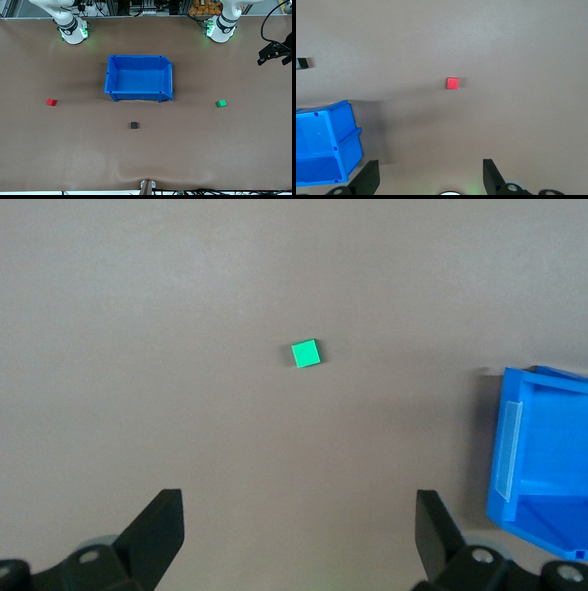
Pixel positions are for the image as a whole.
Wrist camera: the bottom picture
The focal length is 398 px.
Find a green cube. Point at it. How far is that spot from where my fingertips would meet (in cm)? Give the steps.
Where the fingertips would meet: at (300, 516), depth: about 16.4 cm
Green cube: at (306, 354), depth: about 60.2 cm
Forward = object depth - fingertip depth = 60.2 - 16.4 = 43.8 cm
Right of the fingertips: about -1.8 cm
Down from the fingertips: about -8.0 cm
Distance = sqrt(forward^2 + right^2 + down^2) = sqrt(43.8^2 + (-1.8)^2 + (-8.0)^2) = 44.6 cm
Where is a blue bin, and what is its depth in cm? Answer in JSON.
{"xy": [572, 464], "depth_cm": 65.6}
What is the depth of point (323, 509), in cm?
66.5
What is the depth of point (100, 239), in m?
0.594
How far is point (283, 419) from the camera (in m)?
0.641
